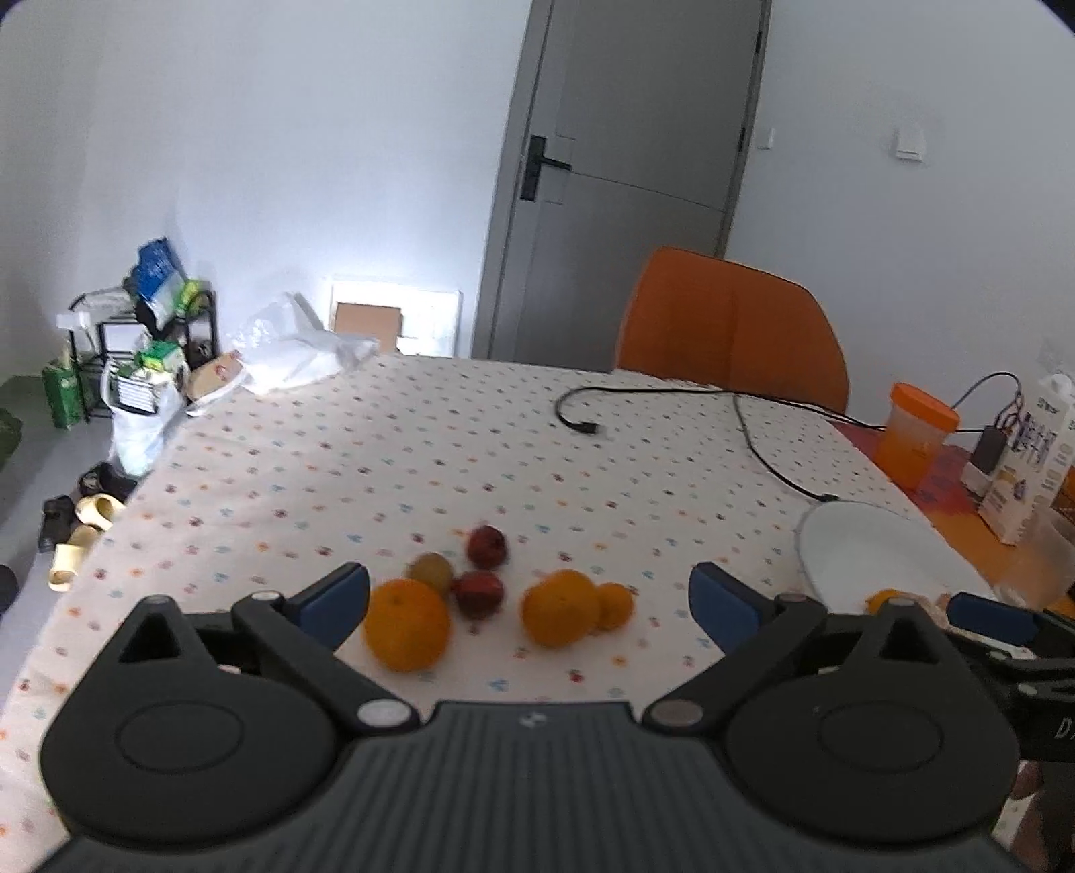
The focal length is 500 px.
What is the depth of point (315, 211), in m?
1.456
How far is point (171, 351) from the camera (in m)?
1.282
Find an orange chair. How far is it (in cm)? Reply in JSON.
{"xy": [733, 336], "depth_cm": 82.7}
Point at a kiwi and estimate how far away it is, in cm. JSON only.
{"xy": [431, 569], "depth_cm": 23.9}
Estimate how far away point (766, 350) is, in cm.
82.7
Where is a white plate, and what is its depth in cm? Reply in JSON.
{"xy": [874, 544], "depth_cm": 32.3}
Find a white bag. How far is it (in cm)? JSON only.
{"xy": [296, 353], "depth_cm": 42.3}
